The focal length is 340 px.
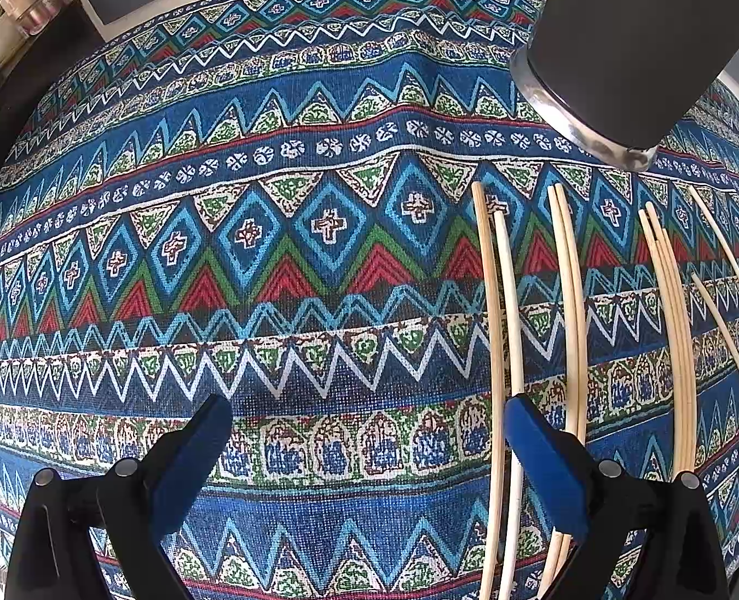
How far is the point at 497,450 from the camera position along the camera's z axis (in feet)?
0.373

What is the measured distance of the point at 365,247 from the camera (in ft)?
0.436

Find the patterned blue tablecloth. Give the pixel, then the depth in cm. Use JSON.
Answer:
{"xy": [313, 285], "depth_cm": 13.0}

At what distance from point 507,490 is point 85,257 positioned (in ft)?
0.761

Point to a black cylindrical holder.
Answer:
[636, 39]

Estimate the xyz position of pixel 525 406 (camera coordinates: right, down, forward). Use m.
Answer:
(0.049, 0.033, 0.094)

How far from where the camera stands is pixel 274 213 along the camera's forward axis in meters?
0.137

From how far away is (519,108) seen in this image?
0.515 feet

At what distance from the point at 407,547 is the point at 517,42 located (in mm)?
310

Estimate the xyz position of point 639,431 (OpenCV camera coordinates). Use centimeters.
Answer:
(12.9, 6.2, 11.3)

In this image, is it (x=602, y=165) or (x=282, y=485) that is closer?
(x=282, y=485)

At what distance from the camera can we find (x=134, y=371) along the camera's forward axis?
12.1cm

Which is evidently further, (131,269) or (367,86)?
(367,86)

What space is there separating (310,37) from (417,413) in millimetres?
232

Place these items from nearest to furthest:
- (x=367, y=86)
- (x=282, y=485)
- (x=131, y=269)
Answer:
(x=282, y=485), (x=131, y=269), (x=367, y=86)

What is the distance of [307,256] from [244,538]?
0.391 ft

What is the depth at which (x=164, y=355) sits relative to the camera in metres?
0.122

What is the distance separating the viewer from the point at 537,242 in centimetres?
13.5

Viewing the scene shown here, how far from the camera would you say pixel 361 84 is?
0.521 ft
